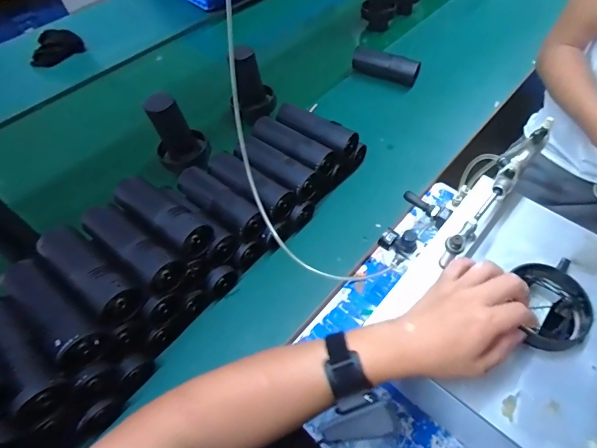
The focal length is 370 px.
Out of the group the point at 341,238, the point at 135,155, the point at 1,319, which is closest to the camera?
the point at 1,319

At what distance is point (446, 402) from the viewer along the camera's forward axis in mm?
506

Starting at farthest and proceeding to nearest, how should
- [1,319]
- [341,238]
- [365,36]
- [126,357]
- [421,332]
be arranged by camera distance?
[365,36] > [341,238] > [126,357] > [1,319] > [421,332]

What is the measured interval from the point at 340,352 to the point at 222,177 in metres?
0.378

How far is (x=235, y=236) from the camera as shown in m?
0.586

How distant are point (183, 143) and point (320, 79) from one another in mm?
478

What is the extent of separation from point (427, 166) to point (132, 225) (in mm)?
552

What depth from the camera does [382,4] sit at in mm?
1021

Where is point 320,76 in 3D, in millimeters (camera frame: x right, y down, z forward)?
(65, -416, 1041)

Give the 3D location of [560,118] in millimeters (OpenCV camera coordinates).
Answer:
(538, -218, 704)

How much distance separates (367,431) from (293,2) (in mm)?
1474

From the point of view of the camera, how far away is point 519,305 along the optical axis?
341 millimetres

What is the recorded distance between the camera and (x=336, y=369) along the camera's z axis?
13.59 inches

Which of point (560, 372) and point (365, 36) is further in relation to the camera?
point (365, 36)

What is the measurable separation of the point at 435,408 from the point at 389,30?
1001mm

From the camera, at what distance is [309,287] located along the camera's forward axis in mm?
610

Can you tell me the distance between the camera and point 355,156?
0.723 m

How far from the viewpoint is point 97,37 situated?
1129 millimetres

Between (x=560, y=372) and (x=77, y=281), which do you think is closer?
(x=560, y=372)

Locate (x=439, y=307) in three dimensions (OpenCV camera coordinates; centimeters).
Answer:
(14.2, 8.4, 35.7)

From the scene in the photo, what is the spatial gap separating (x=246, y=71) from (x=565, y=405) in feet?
2.456

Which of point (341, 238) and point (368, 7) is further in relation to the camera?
point (368, 7)

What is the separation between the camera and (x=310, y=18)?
149.5 cm
